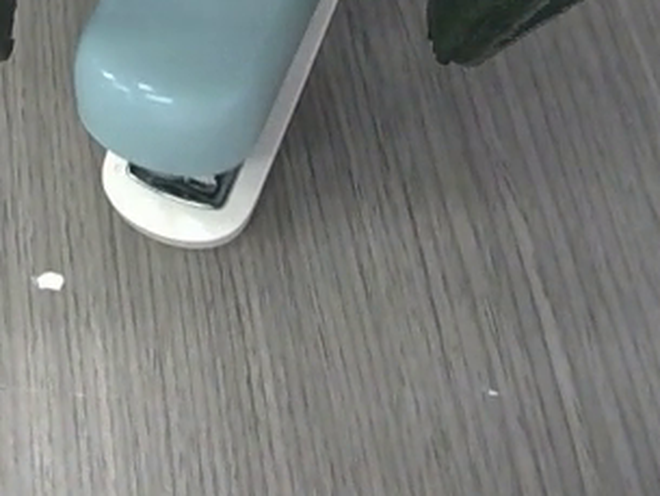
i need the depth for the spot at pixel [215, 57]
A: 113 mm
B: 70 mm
A
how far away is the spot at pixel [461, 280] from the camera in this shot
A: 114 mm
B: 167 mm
B
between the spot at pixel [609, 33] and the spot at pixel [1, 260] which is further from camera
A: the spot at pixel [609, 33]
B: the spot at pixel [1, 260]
A
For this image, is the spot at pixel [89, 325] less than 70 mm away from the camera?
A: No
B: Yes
A
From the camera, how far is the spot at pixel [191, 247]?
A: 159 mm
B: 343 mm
A
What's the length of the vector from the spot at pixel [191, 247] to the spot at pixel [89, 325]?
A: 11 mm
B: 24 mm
B
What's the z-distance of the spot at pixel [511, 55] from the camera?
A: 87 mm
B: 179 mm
B
